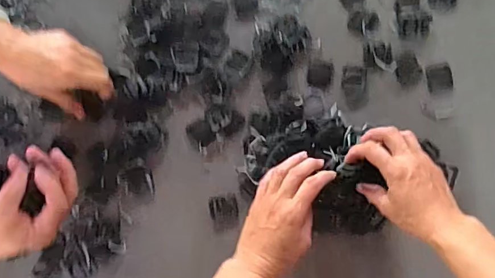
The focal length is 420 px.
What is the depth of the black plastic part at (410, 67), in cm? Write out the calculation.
Endpoints: (408, 51), (408, 87)
True size ≈ 4.7 cm
Size in pixels = 87 − 51 = 36 px
Distance = focal length × true size ÷ size in pixels = 420 × 4.7 ÷ 36 = 54.8 cm
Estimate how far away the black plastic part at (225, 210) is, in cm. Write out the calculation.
Endpoints: (223, 194), (223, 231)
True size ≈ 4.6 cm
Size in pixels = 231 − 194 = 37 px
Distance = focal length × true size ÷ size in pixels = 420 × 4.6 ÷ 37 = 52.2 cm
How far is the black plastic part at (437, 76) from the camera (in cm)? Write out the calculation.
Endpoints: (436, 63), (441, 92)
True size ≈ 3.7 cm
Size in pixels = √((441 − 436)² + (92 − 63)²) = 29 px
Distance = focal length × true size ÷ size in pixels = 420 × 3.7 ÷ 29 = 53.6 cm
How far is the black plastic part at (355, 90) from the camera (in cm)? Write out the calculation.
Endpoints: (354, 65), (354, 110)
True size ≈ 5.8 cm
Size in pixels = 110 − 65 = 45 px
Distance = focal length × true size ÷ size in pixels = 420 × 5.8 ÷ 45 = 54.1 cm
